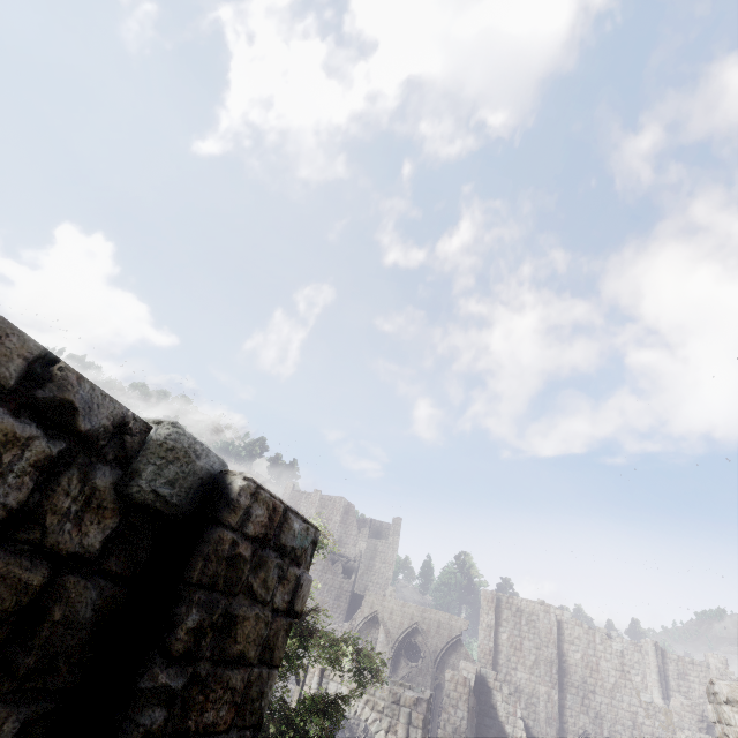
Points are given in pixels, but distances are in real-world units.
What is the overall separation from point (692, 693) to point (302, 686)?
129ft

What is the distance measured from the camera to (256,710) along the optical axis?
2.56 metres

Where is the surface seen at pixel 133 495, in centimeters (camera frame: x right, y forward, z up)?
(-127, 198, -68)

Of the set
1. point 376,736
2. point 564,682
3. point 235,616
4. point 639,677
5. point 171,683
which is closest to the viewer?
point 171,683

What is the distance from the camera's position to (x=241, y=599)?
2.41 meters

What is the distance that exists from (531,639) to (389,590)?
13.9 metres

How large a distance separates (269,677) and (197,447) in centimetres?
181

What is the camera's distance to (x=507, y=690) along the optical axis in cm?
2341

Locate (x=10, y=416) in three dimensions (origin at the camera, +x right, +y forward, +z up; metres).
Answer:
(-1.51, 1.55, -0.20)

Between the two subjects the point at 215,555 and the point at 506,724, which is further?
the point at 506,724

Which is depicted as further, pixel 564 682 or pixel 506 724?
pixel 564 682

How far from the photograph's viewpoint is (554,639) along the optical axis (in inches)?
1233

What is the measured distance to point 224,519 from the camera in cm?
230

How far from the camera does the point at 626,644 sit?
36.7 metres

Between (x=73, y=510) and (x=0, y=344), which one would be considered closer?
(x=0, y=344)

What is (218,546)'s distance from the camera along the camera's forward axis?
222 centimetres

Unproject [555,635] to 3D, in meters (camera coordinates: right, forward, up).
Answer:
(15.87, 31.45, -22.75)

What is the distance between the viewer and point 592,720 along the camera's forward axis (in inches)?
1107

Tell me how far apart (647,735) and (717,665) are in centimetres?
1346

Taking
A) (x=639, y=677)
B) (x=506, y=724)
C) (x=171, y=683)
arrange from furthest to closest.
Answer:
(x=639, y=677), (x=506, y=724), (x=171, y=683)

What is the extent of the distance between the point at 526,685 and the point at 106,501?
40.9 m

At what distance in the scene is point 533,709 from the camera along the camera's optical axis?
29500 millimetres

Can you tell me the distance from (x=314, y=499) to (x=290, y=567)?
2473 inches
